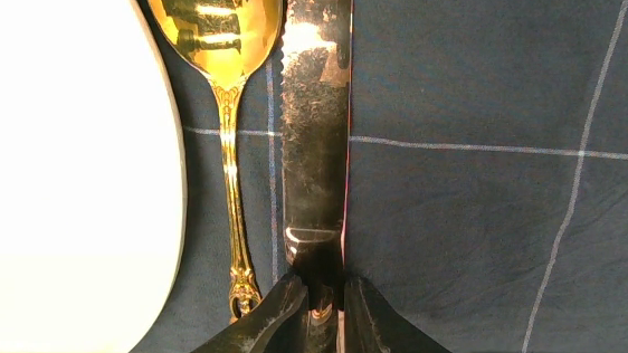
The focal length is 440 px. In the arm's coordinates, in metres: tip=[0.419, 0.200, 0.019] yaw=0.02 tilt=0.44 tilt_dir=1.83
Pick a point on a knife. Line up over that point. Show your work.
Knife: at (320, 7)
Where the gripper would land: (326, 284)
Offset right in the picture ≈ 0.000 m
Offset up in the picture ≈ 0.084 m
Picture right, in the arm's axes = (cos(yaw), sin(yaw)) = (cos(0.02), sin(0.02)) = (1.000, 0.020)
Picture up, in the arm's axes = (-sin(yaw), cos(yaw)) = (-0.020, 1.000)
Move = offset right * picture right + offset up * picture up = 0.000 * (1.000, 0.020) + 0.084 * (-0.020, 1.000) = (-0.002, 0.084) m
Target = tip + move = (0.419, 0.200) + (-0.002, 0.084) = (0.417, 0.284) m
Distance to move = sqrt((-0.002)^2 + 0.084^2) = 0.084 m
Lined up already (within 0.02 m)? 0.084 >= 0.02, so no
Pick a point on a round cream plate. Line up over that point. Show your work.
Round cream plate: at (82, 165)
Where the gripper would land: (326, 284)
Offset right in the picture ≈ -0.074 m
Offset up in the picture ≈ 0.040 m
Picture right, in the arm's axes = (cos(yaw), sin(yaw)) = (cos(0.02), sin(0.02)) = (1.000, 0.020)
Picture up, in the arm's axes = (-sin(yaw), cos(yaw)) = (-0.020, 1.000)
Move = offset right * picture right + offset up * picture up = -0.074 * (1.000, 0.020) + 0.040 * (-0.020, 1.000) = (-0.075, 0.039) m
Target = tip + move = (0.419, 0.200) + (-0.075, 0.039) = (0.344, 0.239) m
Distance to move = sqrt((-0.075)^2 + 0.039^2) = 0.085 m
Lined up already (within 0.02 m)? 0.085 >= 0.02, so no
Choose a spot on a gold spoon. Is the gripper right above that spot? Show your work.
Gold spoon: at (218, 12)
Where the gripper would land: (326, 284)
Offset right in the picture ≈ -0.023 m
Offset up in the picture ≈ 0.082 m
Picture right, in the arm's axes = (cos(yaw), sin(yaw)) = (cos(0.02), sin(0.02)) = (1.000, 0.020)
Picture up, in the arm's axes = (-sin(yaw), cos(yaw)) = (-0.020, 1.000)
Move = offset right * picture right + offset up * picture up = -0.023 * (1.000, 0.020) + 0.082 * (-0.020, 1.000) = (-0.025, 0.082) m
Target = tip + move = (0.419, 0.200) + (-0.025, 0.082) = (0.394, 0.282) m
Distance to move = sqrt((-0.025)^2 + 0.082^2) = 0.086 m
Lined up (within 0.02 m)? 0.086 >= 0.02, so no
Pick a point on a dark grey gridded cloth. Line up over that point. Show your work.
Dark grey gridded cloth: at (521, 189)
Where the gripper would land: (326, 284)
Offset right in the picture ≈ 0.058 m
Offset up in the picture ≈ 0.037 m
Picture right, in the arm's axes = (cos(yaw), sin(yaw)) = (cos(0.02), sin(0.02)) = (1.000, 0.020)
Picture up, in the arm's axes = (-sin(yaw), cos(yaw)) = (-0.020, 1.000)
Move = offset right * picture right + offset up * picture up = 0.058 * (1.000, 0.020) + 0.037 * (-0.020, 1.000) = (0.057, 0.038) m
Target = tip + move = (0.419, 0.200) + (0.057, 0.038) = (0.476, 0.238) m
Distance to move = sqrt(0.057^2 + 0.038^2) = 0.069 m
Lined up already (within 0.02 m)? 0.069 >= 0.02, so no
